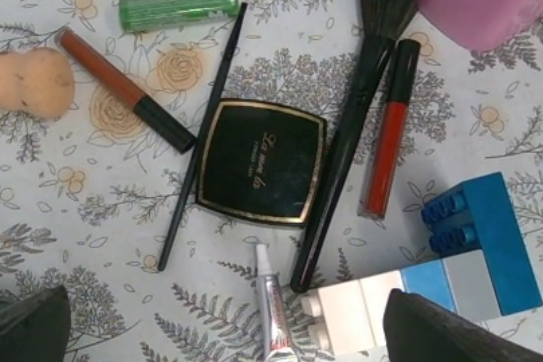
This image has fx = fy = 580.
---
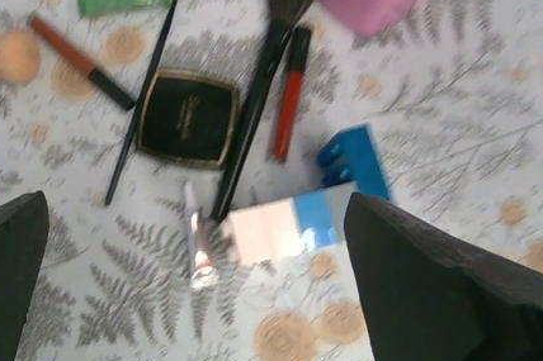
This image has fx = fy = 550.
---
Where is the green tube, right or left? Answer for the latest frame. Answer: left
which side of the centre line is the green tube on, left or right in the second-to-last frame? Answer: left
